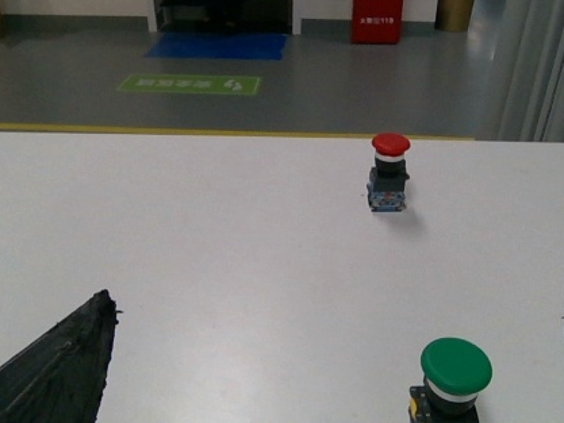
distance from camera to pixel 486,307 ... 0.437 metres.
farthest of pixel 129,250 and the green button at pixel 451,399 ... Pixel 129,250.
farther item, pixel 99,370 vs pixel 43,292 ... Pixel 43,292.
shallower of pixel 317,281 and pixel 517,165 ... Pixel 317,281.
